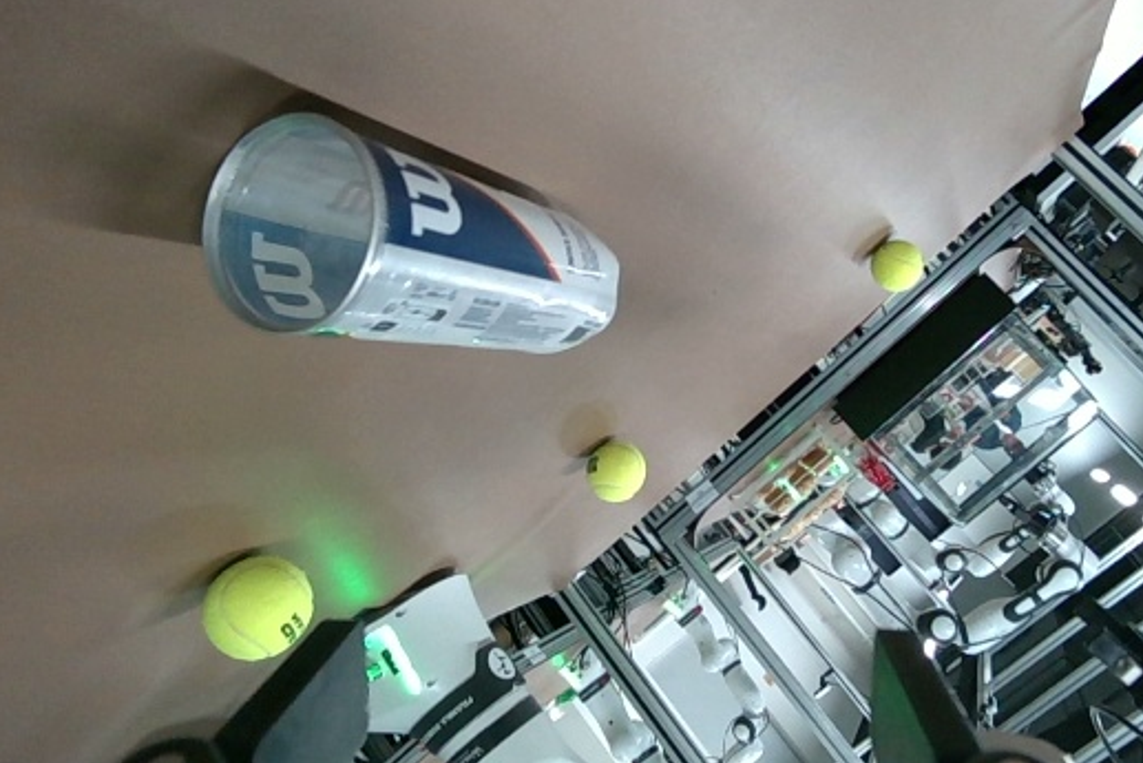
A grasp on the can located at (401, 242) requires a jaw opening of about 7.0 cm.
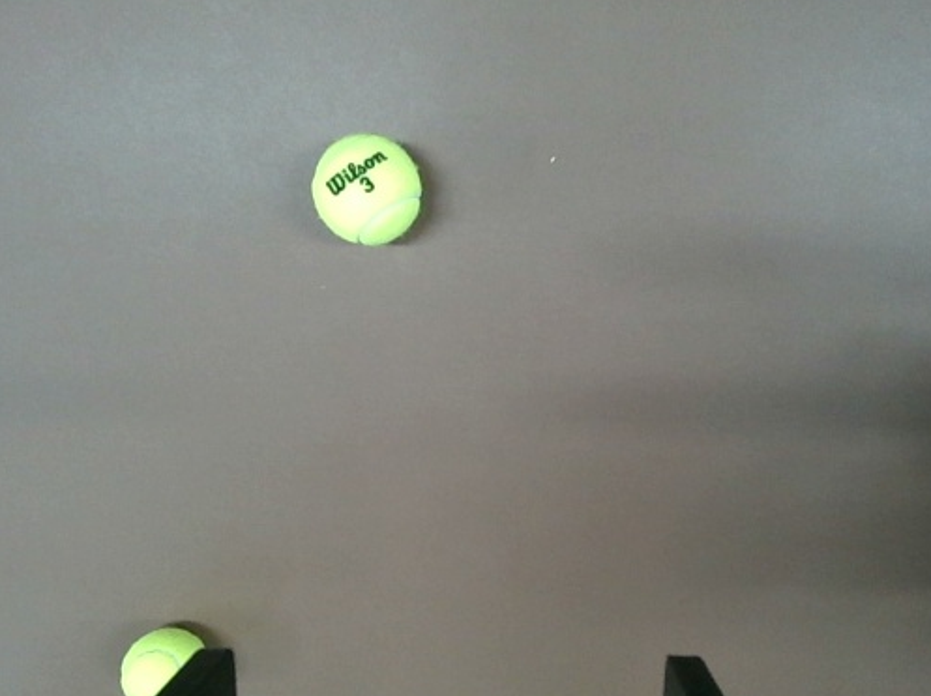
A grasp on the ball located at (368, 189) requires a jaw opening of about 6.9 cm.
